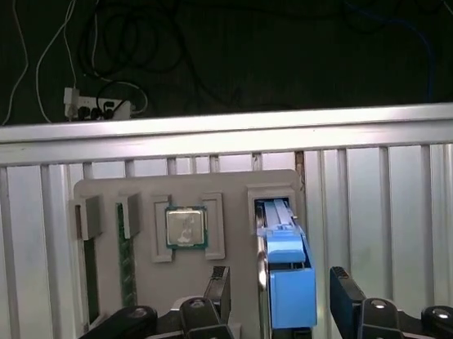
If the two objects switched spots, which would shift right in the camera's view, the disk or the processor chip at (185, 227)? The processor chip.
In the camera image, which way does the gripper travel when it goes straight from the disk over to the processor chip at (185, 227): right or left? Left.
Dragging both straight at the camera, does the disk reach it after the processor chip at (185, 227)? No.
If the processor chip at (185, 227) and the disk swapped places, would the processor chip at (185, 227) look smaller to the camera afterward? No.
